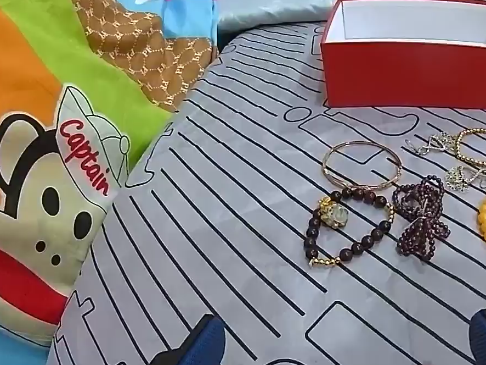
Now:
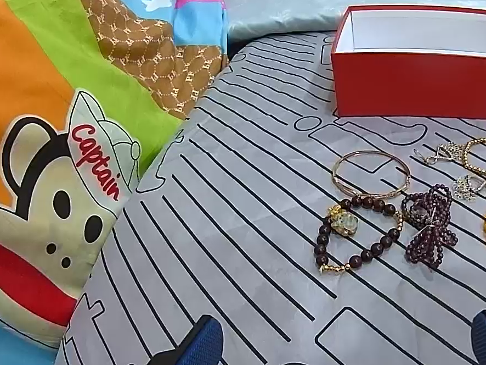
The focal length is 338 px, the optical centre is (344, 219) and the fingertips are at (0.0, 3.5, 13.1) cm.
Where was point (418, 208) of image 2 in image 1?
[409, 199]
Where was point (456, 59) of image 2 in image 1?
[449, 49]
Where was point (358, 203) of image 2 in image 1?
[348, 194]
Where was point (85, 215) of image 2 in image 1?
[74, 211]
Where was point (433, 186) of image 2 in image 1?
[424, 177]
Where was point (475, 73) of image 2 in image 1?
[468, 63]
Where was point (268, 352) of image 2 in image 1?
[258, 347]
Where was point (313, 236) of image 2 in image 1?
[302, 229]
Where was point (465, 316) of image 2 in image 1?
[458, 310]
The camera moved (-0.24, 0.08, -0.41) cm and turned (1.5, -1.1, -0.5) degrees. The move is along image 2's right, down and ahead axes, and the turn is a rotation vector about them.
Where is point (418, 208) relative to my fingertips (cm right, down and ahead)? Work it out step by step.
Same point in image 1: (409, 199)
Lens distortion: small
Without the rotation = (409, 199) rotated by (-1.5, 1.1, 0.5) degrees = (416, 208)
Parallax in x = 416 - 418 = -2 px, too small to triangulate
Depth ≈ 23.5 cm
Right of the camera = (x - centre x) · depth / focal length = (418 - 344) · 23.5 / 338 = 5.1 cm
Down from the camera = (y - centre y) · depth / focal length = (208 - 219) · 23.5 / 338 = -0.8 cm
Offset = (right, down, depth) - fingertips = (5.1, -0.8, 23.5) - (0.0, 3.5, 13.1) = (5.1, -4.3, 10.4) cm
Between the fingers? no
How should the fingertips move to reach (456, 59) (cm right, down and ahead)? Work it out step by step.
Same point in image 1: (449, 49)
Lens distortion: too large to triangulate
Depth ≈ 25.3 cm
Right of the camera ≈ 9.6 cm
Down from the camera ≈ -13.6 cm
Offset = (right, down, depth) - fingertips = (9.6, -13.6, 25.3) - (0.0, 3.5, 13.1) = (9.6, -17.1, 12.2) cm
Between the fingers? no
